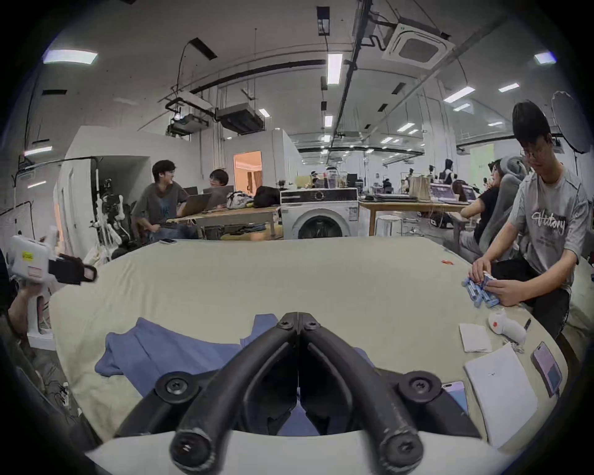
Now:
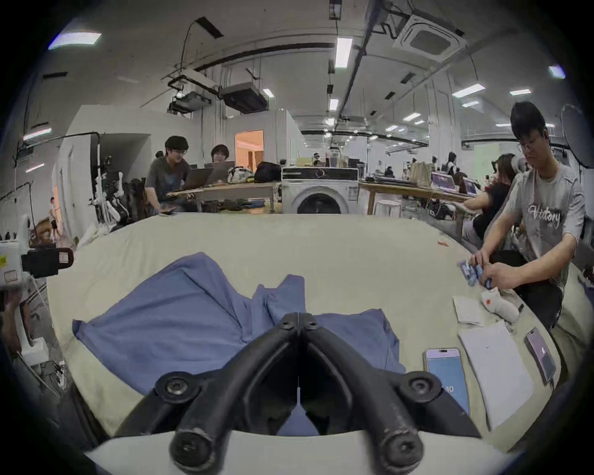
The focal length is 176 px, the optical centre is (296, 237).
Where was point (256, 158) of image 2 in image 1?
[255, 178]
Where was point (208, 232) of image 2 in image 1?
[209, 263]
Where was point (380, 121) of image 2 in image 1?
[375, 134]
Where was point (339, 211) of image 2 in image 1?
[340, 231]
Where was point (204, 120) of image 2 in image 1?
[202, 142]
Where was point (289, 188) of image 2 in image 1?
[289, 212]
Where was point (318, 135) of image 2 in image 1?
[315, 152]
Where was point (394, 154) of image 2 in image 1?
[391, 165]
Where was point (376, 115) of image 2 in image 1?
[370, 128]
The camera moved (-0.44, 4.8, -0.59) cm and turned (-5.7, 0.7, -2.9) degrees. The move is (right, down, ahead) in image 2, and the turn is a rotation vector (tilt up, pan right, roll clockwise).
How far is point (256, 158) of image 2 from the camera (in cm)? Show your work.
Same point in image 1: (255, 178)
Lens distortion: too large to triangulate
Depth by eye ≈ 591.9 cm
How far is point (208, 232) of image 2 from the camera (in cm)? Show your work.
Same point in image 1: (209, 263)
Lens distortion: too large to triangulate
Depth by eye ≈ 75.2 cm
